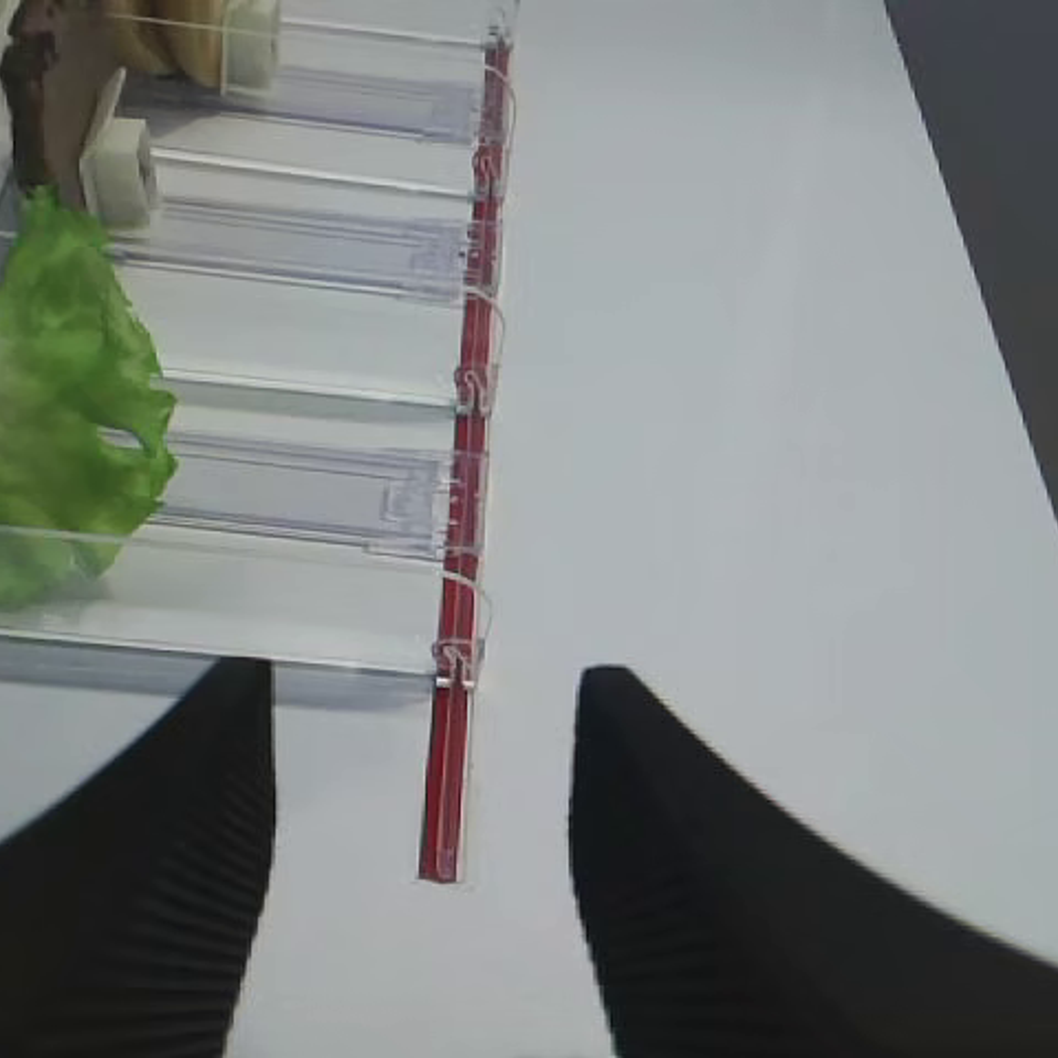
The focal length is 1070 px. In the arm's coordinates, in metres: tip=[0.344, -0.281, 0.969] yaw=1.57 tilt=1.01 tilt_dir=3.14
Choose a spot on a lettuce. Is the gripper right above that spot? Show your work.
Lettuce: at (38, 441)
Going straight down, the gripper lands at: (427, 1016)
Gap right in the picture ≈ -0.106 m
Gap up in the picture ≈ 0.130 m
Picture right, in the arm's axes = (cos(yaw), sin(yaw)) = (cos(1.57), sin(1.57)) = (0.001, 1.000)
Picture up, in the arm's axes = (-sin(yaw), cos(yaw)) = (-1.000, 0.001)
Move = gap right * picture right + gap up * picture up = -0.106 * (0.001, 1.000) + 0.130 * (-1.000, 0.001) = (-0.130, -0.106) m
Goal = tip + move = (0.344, -0.281) + (-0.130, -0.106) = (0.214, -0.387) m
Length of the move = sqrt((-0.130)^2 + (-0.106)^2) = 0.168 m
Lined up (within 0.02 m)? 0.168 >= 0.02, so no
